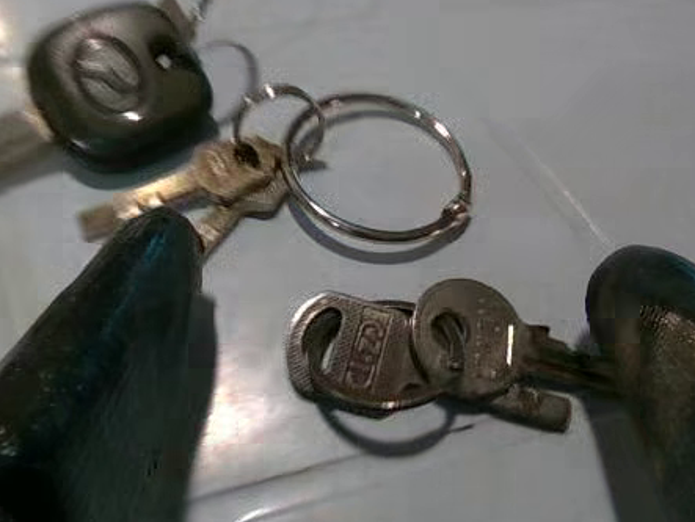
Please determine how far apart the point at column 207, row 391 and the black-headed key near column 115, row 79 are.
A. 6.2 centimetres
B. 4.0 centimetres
A
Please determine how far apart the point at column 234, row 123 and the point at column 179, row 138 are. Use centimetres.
1.3 centimetres
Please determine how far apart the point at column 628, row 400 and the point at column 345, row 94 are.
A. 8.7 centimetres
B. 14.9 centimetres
A
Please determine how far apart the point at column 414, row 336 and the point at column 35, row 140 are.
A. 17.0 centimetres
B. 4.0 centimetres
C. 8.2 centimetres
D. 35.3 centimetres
C
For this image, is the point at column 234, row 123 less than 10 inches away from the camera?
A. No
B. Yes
B
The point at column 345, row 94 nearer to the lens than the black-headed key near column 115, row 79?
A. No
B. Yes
A
